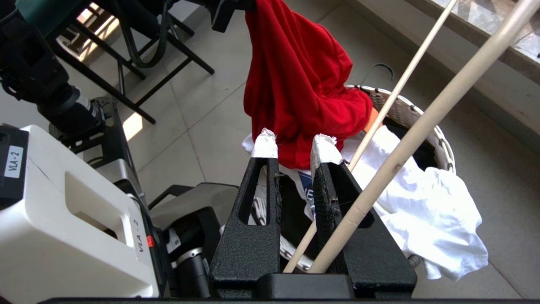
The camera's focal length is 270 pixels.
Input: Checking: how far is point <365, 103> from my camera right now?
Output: The distance between the lens and point <365, 103> is 49.0 cm.
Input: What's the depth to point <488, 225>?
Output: In camera coordinates, point <488, 225> has a depth of 64.0 cm.
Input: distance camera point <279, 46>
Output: The distance from the camera to point <279, 46> is 37.7 cm.
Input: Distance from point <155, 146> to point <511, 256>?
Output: The segment joining point <511, 256> and point <155, 146> has a length of 135.8 cm.
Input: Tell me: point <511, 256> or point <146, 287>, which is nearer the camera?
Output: Of point <146, 287> and point <511, 256>, the one nearer the lens is point <146, 287>.
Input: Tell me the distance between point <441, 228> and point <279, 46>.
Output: Between point <441, 228> and point <279, 46>, the distance is 33.0 cm.
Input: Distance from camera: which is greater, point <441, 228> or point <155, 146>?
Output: Of point <441, 228> and point <155, 146>, the one sitting further away is point <155, 146>.
